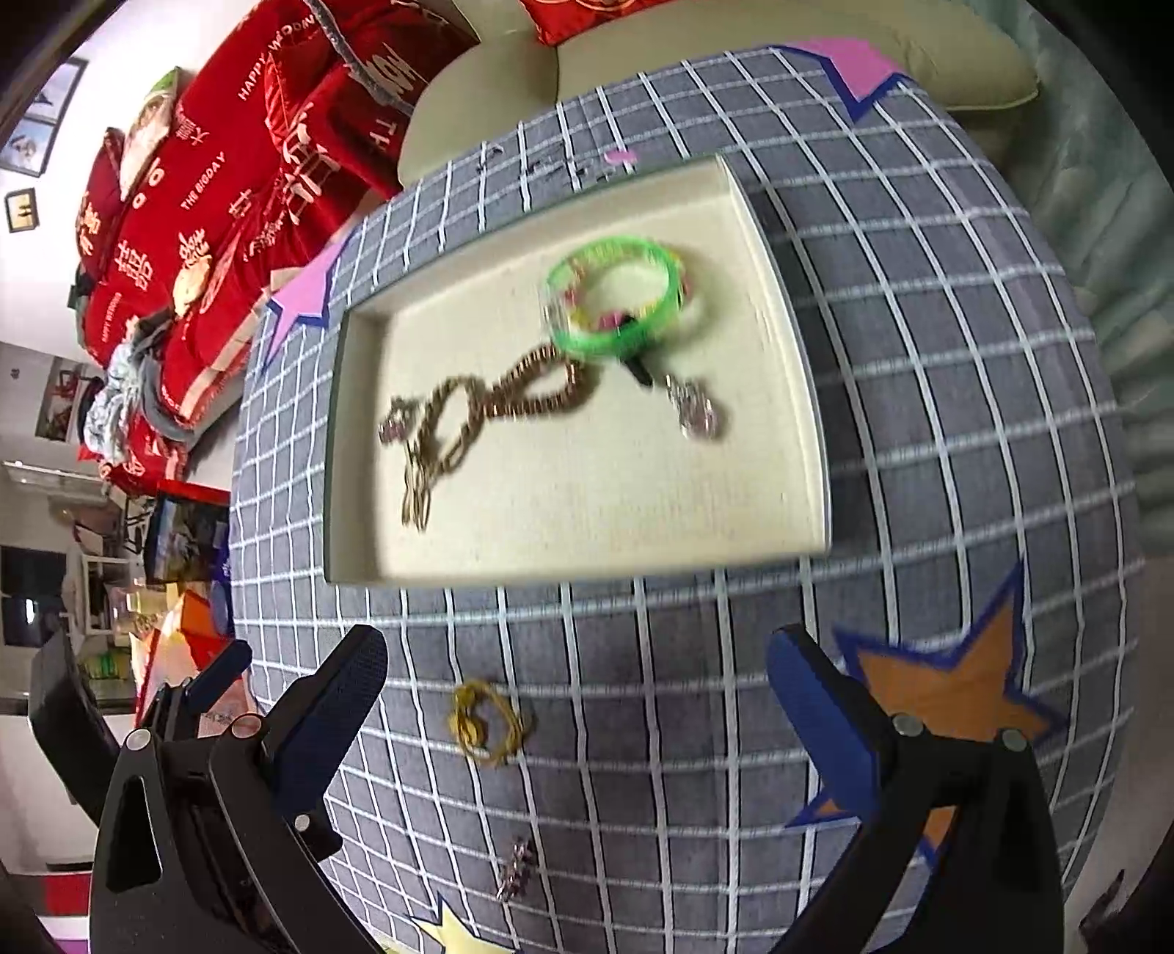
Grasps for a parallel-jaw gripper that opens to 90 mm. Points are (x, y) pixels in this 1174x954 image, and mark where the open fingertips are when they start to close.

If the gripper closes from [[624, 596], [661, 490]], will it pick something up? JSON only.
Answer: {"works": false, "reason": "slips"}

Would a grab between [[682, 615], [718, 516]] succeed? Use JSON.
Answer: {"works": true}

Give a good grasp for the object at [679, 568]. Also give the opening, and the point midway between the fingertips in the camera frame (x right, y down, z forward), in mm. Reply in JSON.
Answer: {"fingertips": [[572, 597], [574, 554]], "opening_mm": 22, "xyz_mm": [-1, 37, 222]}

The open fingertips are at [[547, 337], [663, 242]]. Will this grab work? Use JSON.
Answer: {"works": true}

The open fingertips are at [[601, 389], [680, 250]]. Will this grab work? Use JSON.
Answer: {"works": true}

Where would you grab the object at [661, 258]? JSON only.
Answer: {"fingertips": [[555, 355], [690, 264]]}

